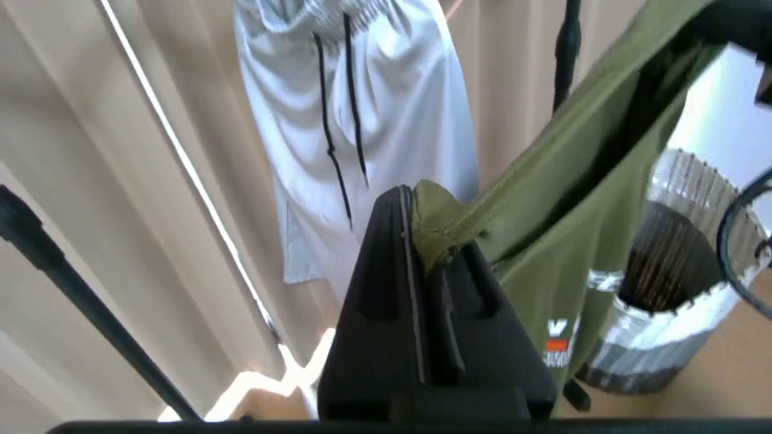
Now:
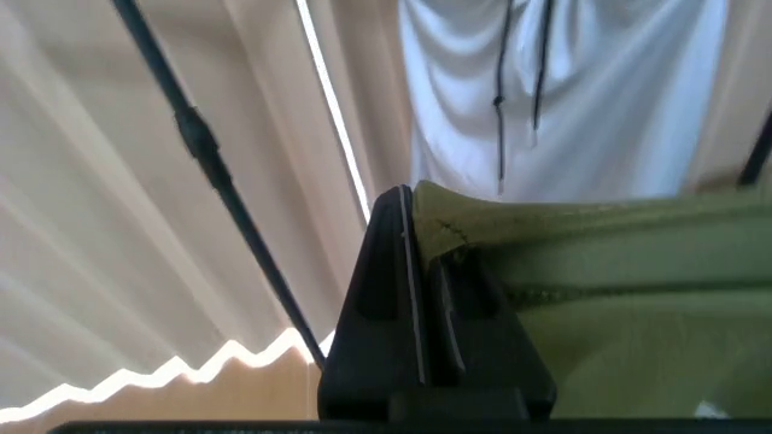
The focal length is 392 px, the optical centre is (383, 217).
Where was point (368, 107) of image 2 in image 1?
[224, 162]
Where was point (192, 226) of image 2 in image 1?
[25, 314]
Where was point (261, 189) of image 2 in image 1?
[112, 260]
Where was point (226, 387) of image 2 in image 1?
out of view
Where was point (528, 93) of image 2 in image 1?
[352, 143]
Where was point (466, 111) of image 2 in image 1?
[311, 158]
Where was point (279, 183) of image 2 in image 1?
[134, 250]
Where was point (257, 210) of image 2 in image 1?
[111, 283]
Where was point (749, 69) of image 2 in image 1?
[543, 105]
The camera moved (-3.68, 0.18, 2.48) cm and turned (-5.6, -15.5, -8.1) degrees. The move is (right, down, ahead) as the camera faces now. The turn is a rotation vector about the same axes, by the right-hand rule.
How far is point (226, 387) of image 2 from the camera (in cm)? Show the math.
Match in image 1: out of view, so can't triangulate
Depth by eye: about 103.8 cm
